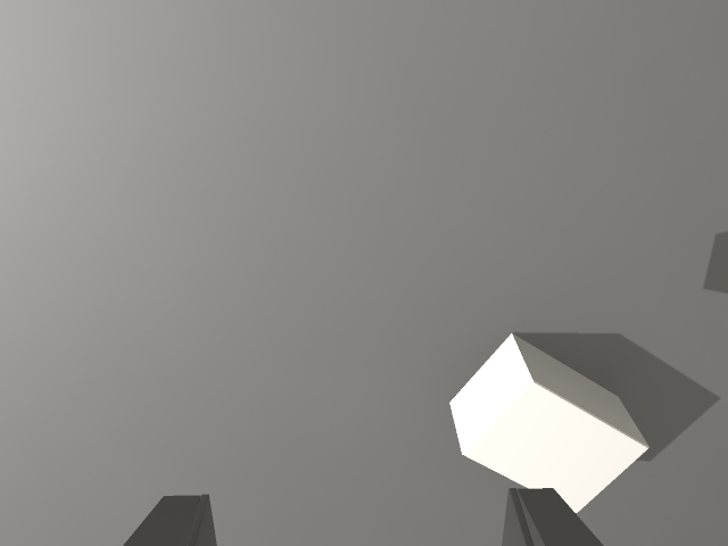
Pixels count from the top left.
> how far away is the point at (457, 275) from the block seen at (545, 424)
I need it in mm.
55 mm
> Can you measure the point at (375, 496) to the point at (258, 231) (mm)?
121 mm
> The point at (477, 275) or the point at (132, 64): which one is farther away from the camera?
the point at (477, 275)
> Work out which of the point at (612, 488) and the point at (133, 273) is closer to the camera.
the point at (133, 273)
